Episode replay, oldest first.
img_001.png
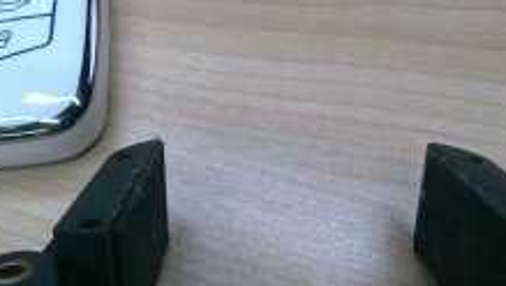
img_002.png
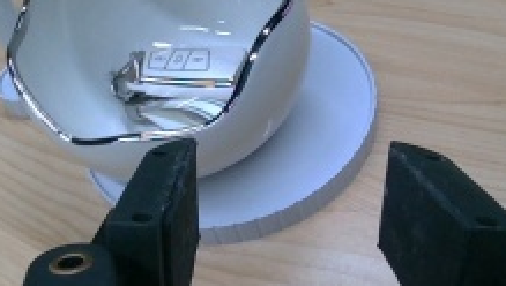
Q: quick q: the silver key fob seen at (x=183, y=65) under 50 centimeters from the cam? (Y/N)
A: Y
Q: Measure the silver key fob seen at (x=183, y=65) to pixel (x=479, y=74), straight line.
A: 16.5 centimeters
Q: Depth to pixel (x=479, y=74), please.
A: 28.4 centimeters
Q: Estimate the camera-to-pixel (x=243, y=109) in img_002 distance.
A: 20.0 centimeters
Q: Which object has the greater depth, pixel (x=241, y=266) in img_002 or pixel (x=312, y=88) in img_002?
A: Pixel (x=312, y=88) in img_002
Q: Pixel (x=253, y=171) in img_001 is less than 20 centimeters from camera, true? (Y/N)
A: Y
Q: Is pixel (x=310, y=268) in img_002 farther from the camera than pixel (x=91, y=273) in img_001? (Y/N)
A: Y
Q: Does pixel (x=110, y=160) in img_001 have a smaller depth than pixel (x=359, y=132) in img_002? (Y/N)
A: Y
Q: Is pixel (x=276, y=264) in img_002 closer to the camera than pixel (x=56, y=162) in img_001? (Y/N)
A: N
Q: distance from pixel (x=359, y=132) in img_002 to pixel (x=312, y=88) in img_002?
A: 4.2 centimeters
